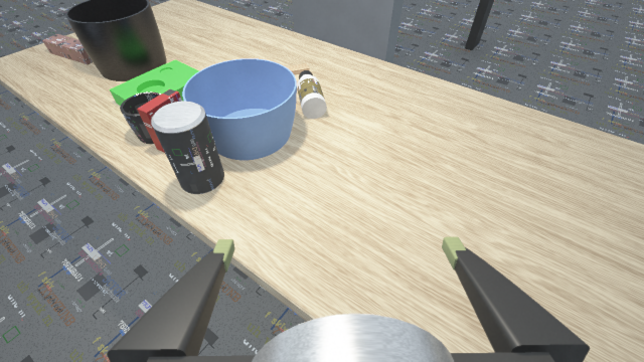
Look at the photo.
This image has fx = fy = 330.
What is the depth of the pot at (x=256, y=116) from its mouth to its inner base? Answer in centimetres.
9.1
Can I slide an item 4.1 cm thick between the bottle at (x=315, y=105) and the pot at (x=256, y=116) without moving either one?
no
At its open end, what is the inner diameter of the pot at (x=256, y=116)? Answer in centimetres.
17.0
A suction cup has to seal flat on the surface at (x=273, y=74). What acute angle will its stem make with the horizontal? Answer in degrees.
5
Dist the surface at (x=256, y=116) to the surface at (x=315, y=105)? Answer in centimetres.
15.9
